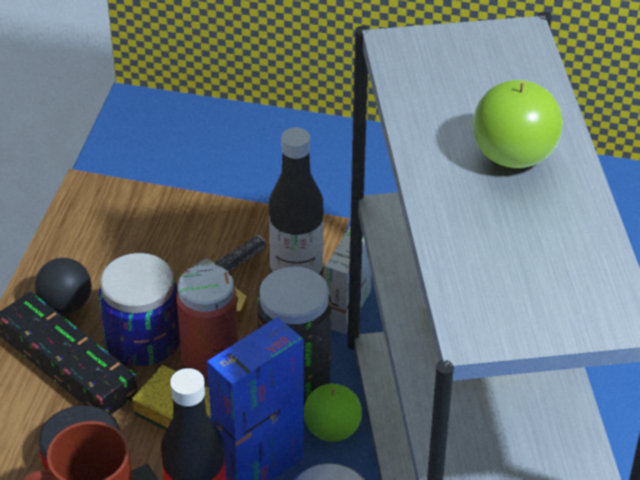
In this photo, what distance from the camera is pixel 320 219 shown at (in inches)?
72.19

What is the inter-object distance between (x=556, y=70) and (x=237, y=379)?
414mm

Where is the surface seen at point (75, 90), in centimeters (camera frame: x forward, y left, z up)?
(321.9, 47.0, 28.8)

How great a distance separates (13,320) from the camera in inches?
72.57

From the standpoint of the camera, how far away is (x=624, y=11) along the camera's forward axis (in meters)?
1.980

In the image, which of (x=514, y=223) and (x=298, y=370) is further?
(x=298, y=370)

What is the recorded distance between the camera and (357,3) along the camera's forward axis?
2.058 m

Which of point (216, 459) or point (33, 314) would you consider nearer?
point (216, 459)

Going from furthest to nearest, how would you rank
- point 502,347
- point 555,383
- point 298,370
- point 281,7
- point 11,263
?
point 11,263 → point 281,7 → point 298,370 → point 555,383 → point 502,347

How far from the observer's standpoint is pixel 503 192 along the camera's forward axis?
1.402m

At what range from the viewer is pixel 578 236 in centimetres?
136.5

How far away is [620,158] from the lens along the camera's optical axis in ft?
6.861

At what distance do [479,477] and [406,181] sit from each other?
0.268 meters

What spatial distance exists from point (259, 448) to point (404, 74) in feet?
1.377

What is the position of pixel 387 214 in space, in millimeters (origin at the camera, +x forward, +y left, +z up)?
(1687, -68, 26)

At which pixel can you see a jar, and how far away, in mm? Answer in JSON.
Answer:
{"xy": [139, 309], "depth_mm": 1778}

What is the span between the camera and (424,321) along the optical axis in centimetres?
158.4

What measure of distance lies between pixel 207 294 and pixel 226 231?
25.0 centimetres
